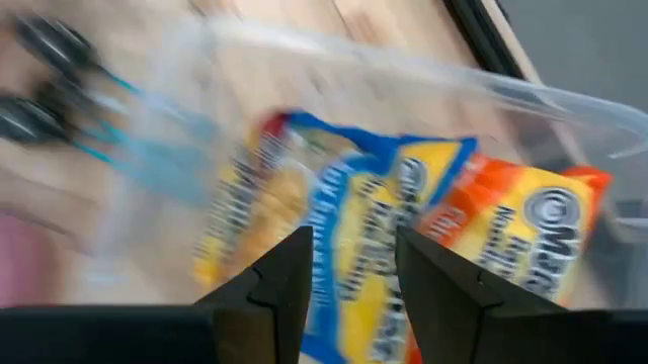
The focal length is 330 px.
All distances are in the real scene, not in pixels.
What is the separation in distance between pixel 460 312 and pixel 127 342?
5.8 cm

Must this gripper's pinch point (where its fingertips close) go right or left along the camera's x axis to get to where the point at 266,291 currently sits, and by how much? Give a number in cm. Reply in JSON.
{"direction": "left", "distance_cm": 2.2}

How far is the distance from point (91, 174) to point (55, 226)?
0.057 m

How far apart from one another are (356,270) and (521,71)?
0.855 ft

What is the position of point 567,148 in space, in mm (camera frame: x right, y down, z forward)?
(228, -33, 304)

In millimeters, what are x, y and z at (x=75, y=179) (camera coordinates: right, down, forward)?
(-228, -4, 299)

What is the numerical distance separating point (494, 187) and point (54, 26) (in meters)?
0.378

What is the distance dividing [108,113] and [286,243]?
30.0 centimetres

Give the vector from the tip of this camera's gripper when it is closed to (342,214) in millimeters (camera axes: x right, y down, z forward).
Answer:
(-1, -2, 60)

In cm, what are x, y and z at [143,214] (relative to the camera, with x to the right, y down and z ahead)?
(-16.4, 2.8, 29.6)

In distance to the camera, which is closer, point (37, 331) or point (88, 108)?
point (37, 331)

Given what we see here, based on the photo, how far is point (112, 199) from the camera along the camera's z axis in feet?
0.976

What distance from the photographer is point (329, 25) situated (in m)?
0.319

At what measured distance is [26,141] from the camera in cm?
30.0

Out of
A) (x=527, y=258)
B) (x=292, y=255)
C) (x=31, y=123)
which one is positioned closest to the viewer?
(x=292, y=255)

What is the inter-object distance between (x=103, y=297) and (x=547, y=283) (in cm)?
33.3

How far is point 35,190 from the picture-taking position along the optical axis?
29.8 centimetres

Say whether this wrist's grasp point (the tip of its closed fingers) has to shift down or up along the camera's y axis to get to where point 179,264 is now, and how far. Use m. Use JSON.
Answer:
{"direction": "down", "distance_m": 0.054}

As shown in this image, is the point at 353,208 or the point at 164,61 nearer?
the point at 353,208

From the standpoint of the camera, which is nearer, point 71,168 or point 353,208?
point 353,208

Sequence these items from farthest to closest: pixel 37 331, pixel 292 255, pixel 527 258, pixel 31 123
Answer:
pixel 31 123
pixel 527 258
pixel 292 255
pixel 37 331

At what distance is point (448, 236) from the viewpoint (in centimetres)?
16.4

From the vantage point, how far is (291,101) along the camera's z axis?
31.0 centimetres

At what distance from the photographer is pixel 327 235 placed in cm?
16.8

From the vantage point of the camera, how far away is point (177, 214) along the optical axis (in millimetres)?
297

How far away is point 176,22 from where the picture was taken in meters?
0.318

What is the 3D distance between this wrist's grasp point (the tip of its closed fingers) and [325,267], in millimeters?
61
